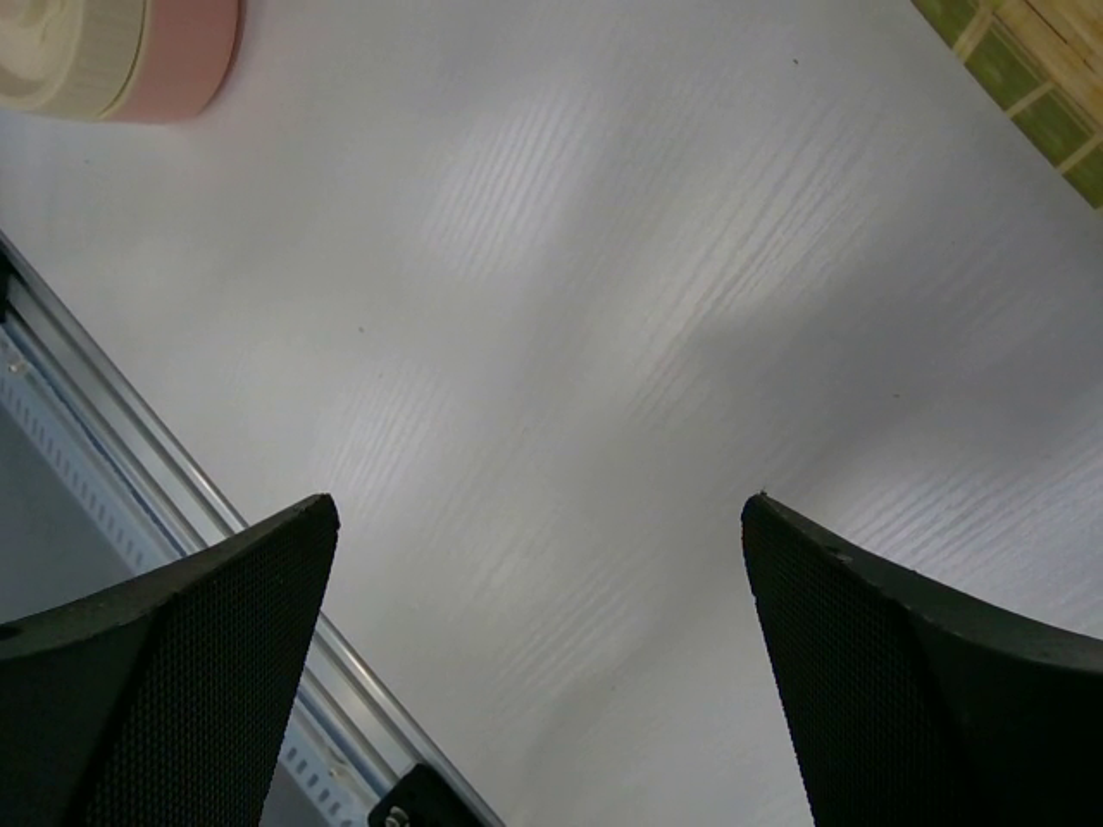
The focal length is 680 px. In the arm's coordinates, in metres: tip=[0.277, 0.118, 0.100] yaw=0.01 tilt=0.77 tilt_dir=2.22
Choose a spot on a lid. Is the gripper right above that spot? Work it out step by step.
Lid: at (66, 50)
Where the gripper would land: (671, 416)
Error right in the picture: about -0.215 m
Error up in the picture: about 0.120 m
Picture right, in the arm's axes = (cos(yaw), sin(yaw)) = (cos(0.01), sin(0.01)) = (1.000, 0.010)
Picture up, in the arm's axes = (-sin(yaw), cos(yaw)) = (-0.010, 1.000)
Move = error right * picture right + error up * picture up = -0.215 * (1.000, 0.010) + 0.120 * (-0.010, 1.000) = (-0.216, 0.118) m
Goal = tip + move = (0.277, 0.118) + (-0.216, 0.118) = (0.061, 0.236) m
Distance to move = sqrt((-0.216)^2 + 0.118^2) = 0.246 m
Lined up (within 0.02 m)? 0.246 >= 0.02, so no
